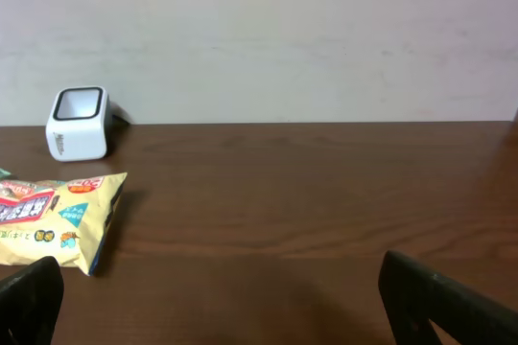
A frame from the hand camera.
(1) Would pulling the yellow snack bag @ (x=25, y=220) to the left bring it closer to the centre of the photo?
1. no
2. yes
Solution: 1
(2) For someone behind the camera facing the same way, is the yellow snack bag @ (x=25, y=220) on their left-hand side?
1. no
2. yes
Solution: 2
